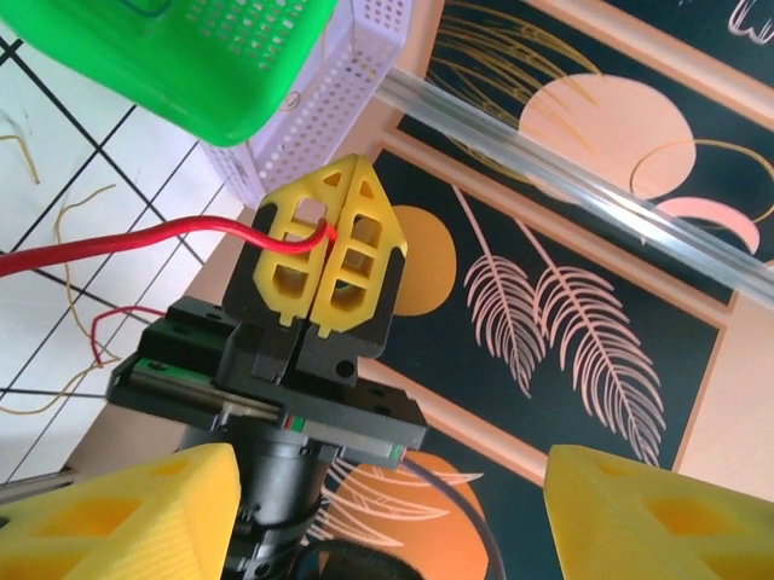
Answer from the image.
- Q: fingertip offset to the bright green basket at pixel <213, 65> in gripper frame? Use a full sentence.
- The three-part move needed to put the fingertips on the bright green basket at pixel <213, 65> is 12.8cm to the left, 6.7cm up and 31.3cm forward.
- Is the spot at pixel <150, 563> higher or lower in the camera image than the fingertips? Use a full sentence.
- The spot at pixel <150, 563> is lower in the camera image.
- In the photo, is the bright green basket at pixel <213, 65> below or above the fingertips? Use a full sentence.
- In the photo, the bright green basket at pixel <213, 65> is above the fingertips.
